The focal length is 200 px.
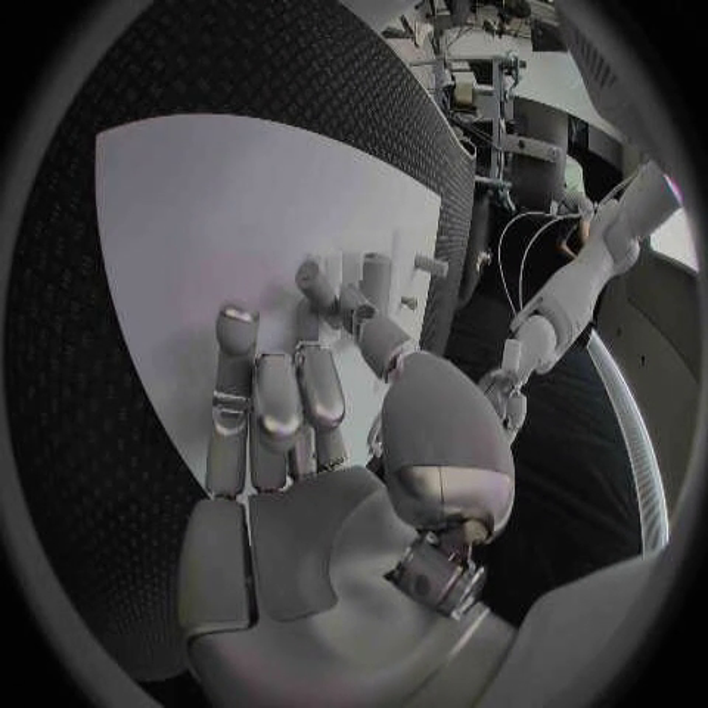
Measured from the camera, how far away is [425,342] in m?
0.43

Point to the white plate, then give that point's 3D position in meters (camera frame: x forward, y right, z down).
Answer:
(223, 221), at (0.079, -0.064, -0.052)

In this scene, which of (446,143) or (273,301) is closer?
(273,301)

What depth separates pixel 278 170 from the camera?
9.0 cm

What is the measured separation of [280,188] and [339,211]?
5.1 centimetres

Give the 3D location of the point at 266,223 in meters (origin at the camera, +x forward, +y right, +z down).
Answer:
(0.097, -0.048, -0.057)

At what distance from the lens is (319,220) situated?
0.404 ft

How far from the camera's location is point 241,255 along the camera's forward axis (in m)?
0.09

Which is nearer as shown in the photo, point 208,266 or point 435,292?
point 208,266

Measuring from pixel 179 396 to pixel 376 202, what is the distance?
7.53 inches

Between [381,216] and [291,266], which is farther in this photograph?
[381,216]

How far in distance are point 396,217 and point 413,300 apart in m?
0.08

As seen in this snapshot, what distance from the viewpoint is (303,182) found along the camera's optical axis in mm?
105

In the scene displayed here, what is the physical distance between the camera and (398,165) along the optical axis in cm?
17.2

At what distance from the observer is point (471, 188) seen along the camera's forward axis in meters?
0.44

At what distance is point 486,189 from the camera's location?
2.836ft

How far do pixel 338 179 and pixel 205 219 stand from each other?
9.4 centimetres

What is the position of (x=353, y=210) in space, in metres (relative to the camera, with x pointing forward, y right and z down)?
(0.143, 0.002, -0.090)
